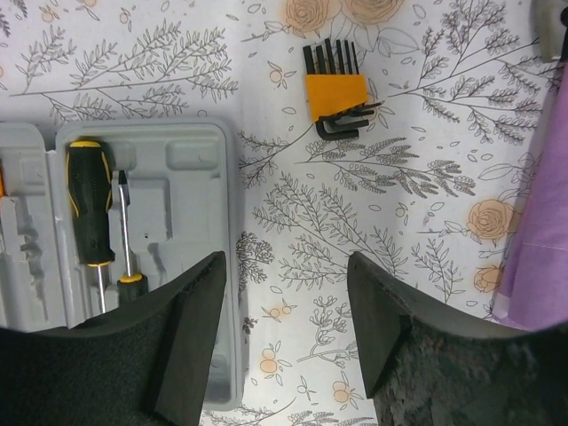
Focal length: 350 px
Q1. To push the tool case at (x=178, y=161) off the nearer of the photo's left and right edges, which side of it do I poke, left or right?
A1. right

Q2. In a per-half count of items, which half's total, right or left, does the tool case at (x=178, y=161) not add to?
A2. right

